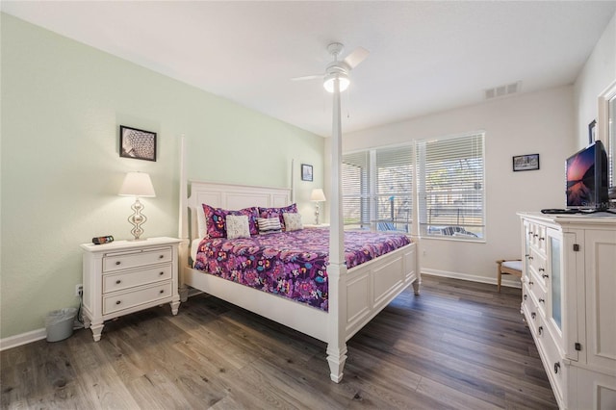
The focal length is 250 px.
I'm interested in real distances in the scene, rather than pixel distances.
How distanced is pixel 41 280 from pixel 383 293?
3.07m

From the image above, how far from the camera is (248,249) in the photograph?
2303mm

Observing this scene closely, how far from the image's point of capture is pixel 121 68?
2.63 meters

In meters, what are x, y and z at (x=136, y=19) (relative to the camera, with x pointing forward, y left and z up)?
(2.04, 1.41, 1.52)

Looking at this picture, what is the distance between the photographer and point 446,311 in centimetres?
270

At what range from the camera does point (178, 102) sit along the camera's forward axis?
3092mm

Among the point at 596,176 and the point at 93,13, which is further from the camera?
the point at 93,13

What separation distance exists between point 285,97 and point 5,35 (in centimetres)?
260

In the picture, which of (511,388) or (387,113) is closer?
(511,388)

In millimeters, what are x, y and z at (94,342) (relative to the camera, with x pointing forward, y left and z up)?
(2102, 1803, -1160)

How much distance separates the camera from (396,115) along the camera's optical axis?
13.6ft

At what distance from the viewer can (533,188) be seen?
3316mm

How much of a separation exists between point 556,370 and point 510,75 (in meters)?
2.98

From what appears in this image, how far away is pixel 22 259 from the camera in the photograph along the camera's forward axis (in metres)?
2.09

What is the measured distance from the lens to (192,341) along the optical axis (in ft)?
6.98

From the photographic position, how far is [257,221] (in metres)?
3.39

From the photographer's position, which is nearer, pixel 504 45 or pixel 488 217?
pixel 504 45

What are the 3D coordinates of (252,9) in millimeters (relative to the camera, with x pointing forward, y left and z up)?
(1909, 425, 1505)

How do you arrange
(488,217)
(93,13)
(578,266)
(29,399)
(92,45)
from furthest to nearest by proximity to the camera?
(488,217) > (92,45) > (93,13) > (29,399) > (578,266)

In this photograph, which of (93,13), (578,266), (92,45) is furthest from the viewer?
(92,45)

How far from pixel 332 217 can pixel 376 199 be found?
339 cm

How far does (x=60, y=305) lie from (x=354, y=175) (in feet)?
15.1

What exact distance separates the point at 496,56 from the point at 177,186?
3.77m
